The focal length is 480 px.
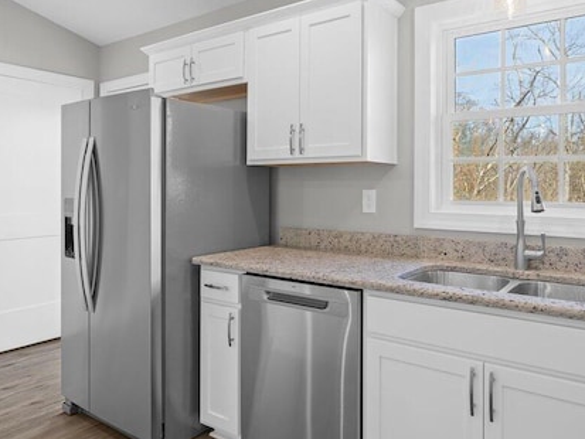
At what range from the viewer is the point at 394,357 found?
1771mm

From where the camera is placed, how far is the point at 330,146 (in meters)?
2.37

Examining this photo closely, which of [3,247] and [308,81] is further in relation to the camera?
[3,247]

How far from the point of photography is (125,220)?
2440 mm

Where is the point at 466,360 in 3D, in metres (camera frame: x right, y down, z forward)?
(0.59, 0.48, 1.59)

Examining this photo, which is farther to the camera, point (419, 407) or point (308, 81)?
point (308, 81)

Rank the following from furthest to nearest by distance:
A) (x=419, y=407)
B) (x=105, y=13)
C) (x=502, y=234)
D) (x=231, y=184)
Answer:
(x=105, y=13) → (x=231, y=184) → (x=502, y=234) → (x=419, y=407)

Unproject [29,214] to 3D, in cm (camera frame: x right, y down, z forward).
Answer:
(-202, -5, 401)

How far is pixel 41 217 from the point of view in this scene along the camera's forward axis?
4.08m

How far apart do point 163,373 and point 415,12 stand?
218cm

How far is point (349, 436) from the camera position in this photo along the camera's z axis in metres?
1.92

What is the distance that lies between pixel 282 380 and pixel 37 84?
3.26m

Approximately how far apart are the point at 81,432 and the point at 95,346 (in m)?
0.45

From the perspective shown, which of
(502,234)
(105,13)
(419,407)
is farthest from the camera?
(105,13)

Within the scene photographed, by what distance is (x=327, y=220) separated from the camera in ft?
9.22

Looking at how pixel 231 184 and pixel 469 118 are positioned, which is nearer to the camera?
pixel 469 118

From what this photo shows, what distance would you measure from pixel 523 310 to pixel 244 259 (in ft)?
4.33

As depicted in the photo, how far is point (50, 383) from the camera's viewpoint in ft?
11.0

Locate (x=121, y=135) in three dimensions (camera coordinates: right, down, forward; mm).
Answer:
(-822, -415, 2442)

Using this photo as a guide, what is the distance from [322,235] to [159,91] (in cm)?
148

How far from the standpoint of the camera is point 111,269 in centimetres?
254

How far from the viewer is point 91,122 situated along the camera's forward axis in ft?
8.58

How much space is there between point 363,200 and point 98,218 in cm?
137
